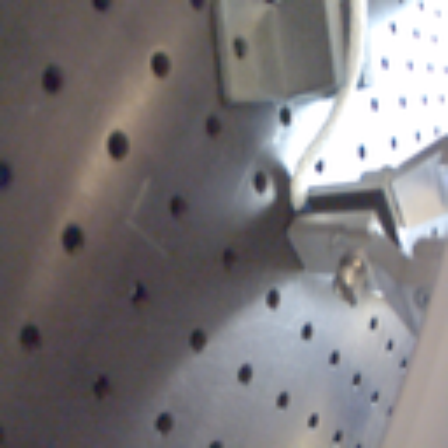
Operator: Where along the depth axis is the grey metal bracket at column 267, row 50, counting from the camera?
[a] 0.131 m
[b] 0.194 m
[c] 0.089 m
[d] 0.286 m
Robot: [a]
